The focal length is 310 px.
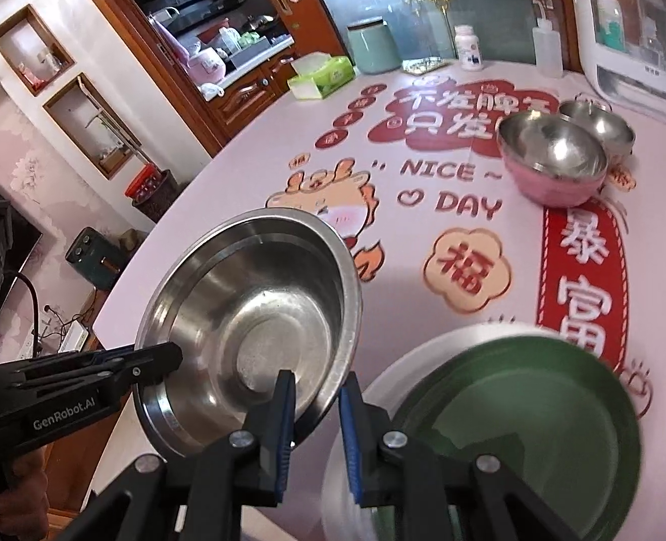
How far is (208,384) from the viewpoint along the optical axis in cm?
18.0

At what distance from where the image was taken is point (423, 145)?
15.21 inches

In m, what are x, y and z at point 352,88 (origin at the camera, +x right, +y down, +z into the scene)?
(0.049, -0.410, 0.605)

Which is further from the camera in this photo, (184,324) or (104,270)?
(104,270)

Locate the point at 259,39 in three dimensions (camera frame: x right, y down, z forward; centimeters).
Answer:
(-40.8, -140.6, 143.3)

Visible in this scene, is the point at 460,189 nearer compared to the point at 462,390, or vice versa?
the point at 462,390

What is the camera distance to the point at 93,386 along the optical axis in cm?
9.6

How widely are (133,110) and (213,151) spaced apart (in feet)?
1.943

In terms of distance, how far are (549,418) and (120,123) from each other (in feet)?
6.252

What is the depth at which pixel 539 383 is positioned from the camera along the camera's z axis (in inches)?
5.90

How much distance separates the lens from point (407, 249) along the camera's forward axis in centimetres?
29.3

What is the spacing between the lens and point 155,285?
424 millimetres

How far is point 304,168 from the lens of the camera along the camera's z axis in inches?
17.69

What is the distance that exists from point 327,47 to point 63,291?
168.9 centimetres

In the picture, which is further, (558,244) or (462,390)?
(558,244)

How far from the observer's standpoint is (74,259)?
1.100 meters

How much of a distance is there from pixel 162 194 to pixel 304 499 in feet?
4.835

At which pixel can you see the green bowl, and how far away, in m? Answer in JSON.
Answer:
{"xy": [522, 437], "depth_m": 0.143}
